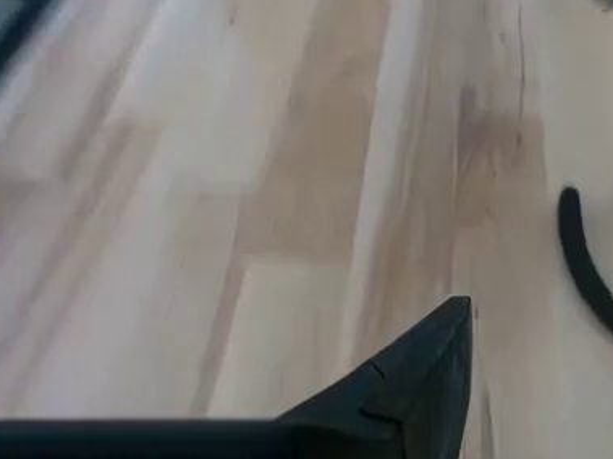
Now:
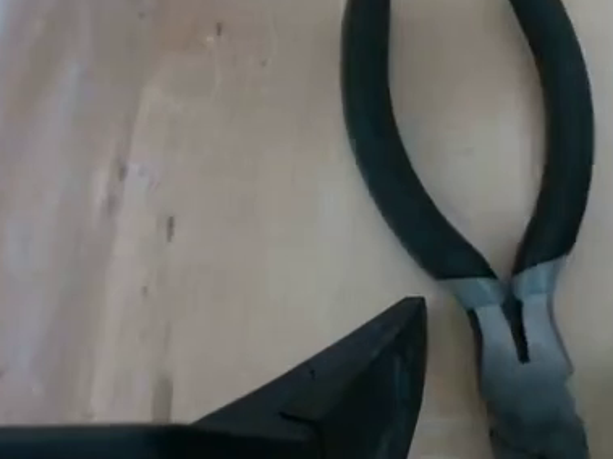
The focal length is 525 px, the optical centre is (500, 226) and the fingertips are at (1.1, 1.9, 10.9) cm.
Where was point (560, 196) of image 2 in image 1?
out of view
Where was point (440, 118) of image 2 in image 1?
[609, 258]
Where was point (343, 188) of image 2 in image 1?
[565, 295]
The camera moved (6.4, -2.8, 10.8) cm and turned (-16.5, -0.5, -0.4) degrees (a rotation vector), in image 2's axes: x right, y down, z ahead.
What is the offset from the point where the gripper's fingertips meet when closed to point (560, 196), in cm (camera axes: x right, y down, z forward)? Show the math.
In image 1: out of view, so can't triangulate
Estimated depth ~ 11.1 cm
Right of the camera = (x - centre x) * depth / focal length = (560 - 500) * 11.1 / 525 = 1.3 cm
Down from the camera = (y - centre y) * depth / focal length = (196 - 226) * 11.1 / 525 = -0.6 cm
From the fingertips = (right, down, depth) - fingertips = (1.3, -0.6, 11.1) - (1.1, 1.9, 10.9) = (0.2, -2.5, 0.2) cm
Is that point where the fingertips would close? no
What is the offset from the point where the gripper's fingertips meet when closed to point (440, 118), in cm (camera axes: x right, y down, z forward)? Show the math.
In image 1: (609, 258)
Lens distortion: small
With the camera's turn undone = (609, 258) rotated by (16.5, 0.5, 0.4) degrees = (617, 105)
Parallax in x = 617 - 440 = 177 px
Pixels from centre = 617 - 500 = 117 px
Depth = (focal length * move right - pixels from centre * move ahead) / parallax = (525 * 6.4 - 117 * 10.8) / 177 = (3360 - 1263.6) / 177 = 2096.4 / 177 = 11.8 cm
Right of the camera = (x - centre x) * depth / focal length = (440 - 500) * 11.8 / 525 = -1.3 cm
Down from the camera = (y - centre y) * depth / focal length = (118 - 226) * 11.8 / 525 = -2.4 cm
From the fingertips = (right, down, depth) - fingertips = (-1.3, -2.4, 11.8) - (1.1, 1.9, 10.9) = (-2.4, -4.3, 0.9) cm
Is that point where the fingertips would close? no
